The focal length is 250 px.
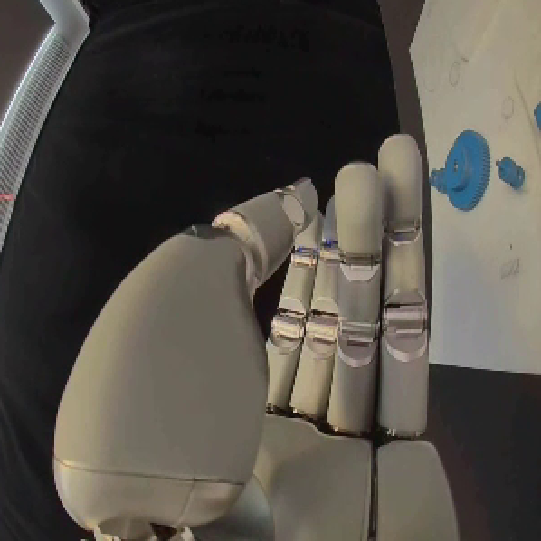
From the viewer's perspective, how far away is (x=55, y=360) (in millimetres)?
596

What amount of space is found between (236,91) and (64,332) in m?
0.801

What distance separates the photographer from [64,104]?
84.1 cm

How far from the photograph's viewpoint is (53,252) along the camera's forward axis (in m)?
0.665

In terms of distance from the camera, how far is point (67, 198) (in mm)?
693

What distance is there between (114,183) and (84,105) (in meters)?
0.505

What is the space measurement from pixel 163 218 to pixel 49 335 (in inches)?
22.07

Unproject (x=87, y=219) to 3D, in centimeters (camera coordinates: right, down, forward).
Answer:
(-58.7, -13.4, 64.9)

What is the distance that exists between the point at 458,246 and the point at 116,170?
84.0 cm

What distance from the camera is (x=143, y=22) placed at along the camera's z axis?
81.1 centimetres

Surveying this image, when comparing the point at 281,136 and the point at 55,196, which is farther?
the point at 55,196

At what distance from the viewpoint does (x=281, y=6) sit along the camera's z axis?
0.683 metres

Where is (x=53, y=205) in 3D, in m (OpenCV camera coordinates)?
(-0.840, -0.209, 0.708)

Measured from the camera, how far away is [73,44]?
92.8cm

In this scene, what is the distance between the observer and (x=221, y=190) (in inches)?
22.25

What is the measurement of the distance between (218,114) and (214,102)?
0.045 meters

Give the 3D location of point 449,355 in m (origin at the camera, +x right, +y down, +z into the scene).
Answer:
(0.184, 0.068, 0.210)

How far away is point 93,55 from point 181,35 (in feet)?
2.055

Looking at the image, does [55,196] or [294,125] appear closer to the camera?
[294,125]

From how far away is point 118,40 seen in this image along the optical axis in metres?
0.831
